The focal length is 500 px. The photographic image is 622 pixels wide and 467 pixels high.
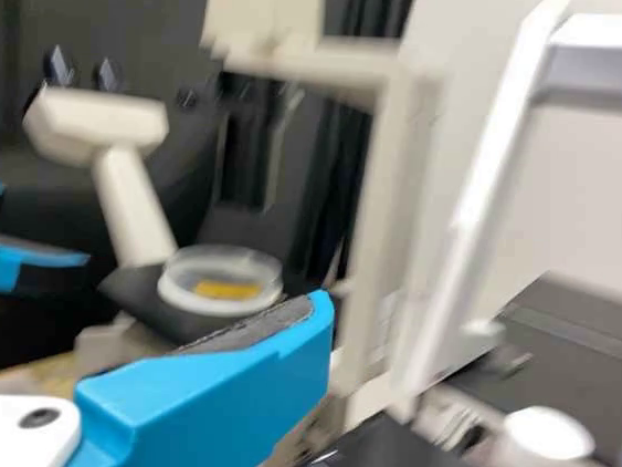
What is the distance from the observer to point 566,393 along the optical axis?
397 mm

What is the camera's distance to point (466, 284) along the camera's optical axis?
0.364 meters

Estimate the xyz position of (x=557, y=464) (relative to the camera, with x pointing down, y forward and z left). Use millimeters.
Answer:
(121, 259, -129)

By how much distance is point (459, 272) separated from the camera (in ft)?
1.148

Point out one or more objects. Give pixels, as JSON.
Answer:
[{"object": "clear petri dish", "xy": [220, 273]}]

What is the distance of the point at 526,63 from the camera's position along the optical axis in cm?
34.4

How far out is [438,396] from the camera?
372 mm

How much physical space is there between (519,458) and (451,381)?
120mm

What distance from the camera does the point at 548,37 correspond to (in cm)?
34.3

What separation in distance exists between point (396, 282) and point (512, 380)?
0.484 feet

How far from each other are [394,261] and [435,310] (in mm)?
48

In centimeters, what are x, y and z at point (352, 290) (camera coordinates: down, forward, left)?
(3.9, 33.9, -2.9)

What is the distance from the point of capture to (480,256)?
1.217 feet

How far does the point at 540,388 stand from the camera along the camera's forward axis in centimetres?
39.8
